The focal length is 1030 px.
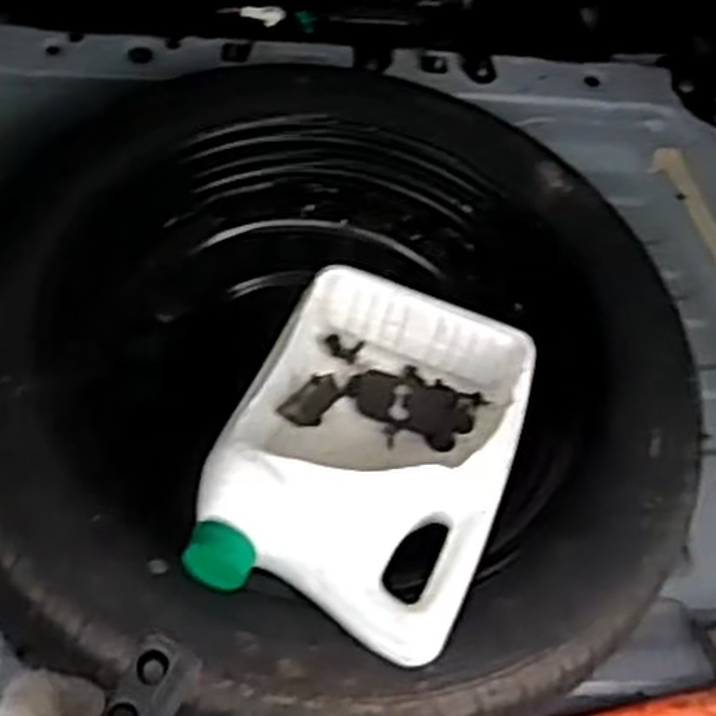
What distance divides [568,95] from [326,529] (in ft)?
2.360

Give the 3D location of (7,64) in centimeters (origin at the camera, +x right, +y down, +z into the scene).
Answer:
(-40.5, -33.9, 113.9)

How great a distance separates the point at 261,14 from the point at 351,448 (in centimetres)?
52.9

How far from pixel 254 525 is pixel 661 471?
0.342 m

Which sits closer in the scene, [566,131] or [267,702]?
[267,702]

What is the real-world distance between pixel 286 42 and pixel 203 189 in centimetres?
26.3

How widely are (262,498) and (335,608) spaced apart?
9.1 cm

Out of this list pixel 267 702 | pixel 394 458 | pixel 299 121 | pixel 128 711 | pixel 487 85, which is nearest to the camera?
pixel 128 711

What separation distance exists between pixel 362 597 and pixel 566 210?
44.9cm

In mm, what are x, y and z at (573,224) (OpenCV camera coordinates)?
(205, -130, 994)

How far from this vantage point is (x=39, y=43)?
1.149 m

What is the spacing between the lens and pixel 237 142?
1008 mm

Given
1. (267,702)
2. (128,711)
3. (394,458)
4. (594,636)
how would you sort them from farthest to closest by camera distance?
1. (394,458)
2. (594,636)
3. (267,702)
4. (128,711)

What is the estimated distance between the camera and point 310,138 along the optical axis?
103.4cm

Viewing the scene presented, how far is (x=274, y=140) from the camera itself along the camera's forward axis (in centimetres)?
102.3

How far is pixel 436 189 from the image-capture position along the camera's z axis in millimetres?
1034

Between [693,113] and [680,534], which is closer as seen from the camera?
[680,534]

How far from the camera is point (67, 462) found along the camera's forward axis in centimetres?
78.4

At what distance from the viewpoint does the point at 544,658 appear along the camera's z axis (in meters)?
0.778

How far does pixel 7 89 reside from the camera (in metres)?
1.123

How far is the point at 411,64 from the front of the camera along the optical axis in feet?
3.968

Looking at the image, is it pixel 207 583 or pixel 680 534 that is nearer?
pixel 207 583

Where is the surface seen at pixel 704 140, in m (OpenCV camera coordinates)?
(0.413, -0.263, 1.246)
